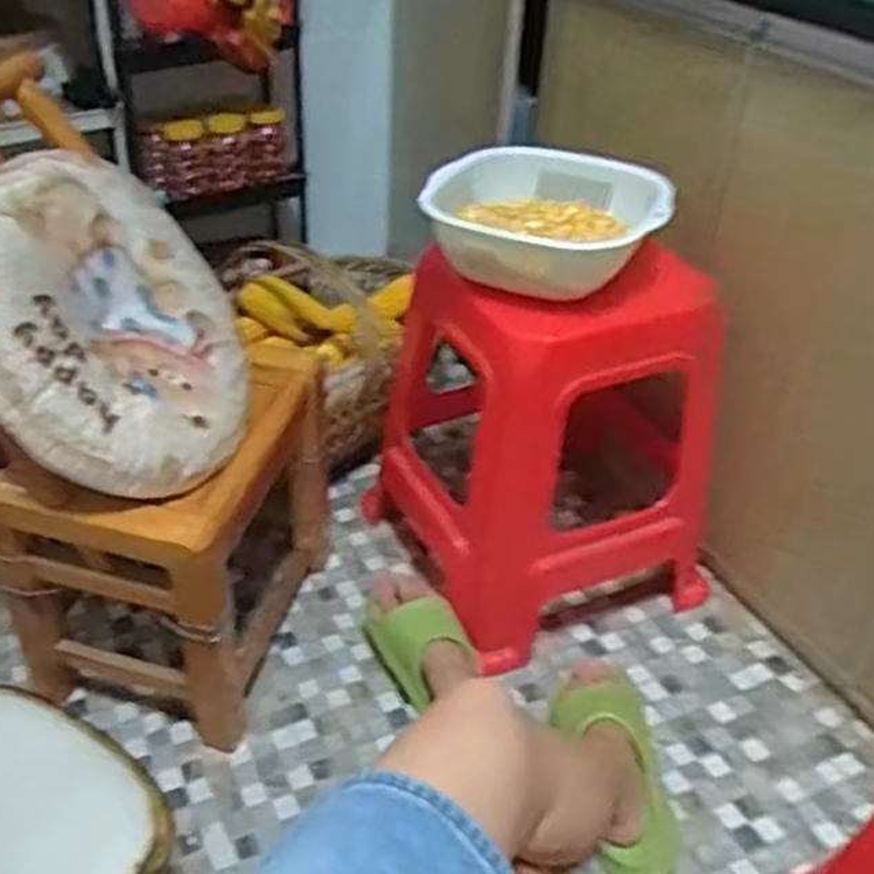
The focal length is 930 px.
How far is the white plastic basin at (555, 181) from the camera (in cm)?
111.8
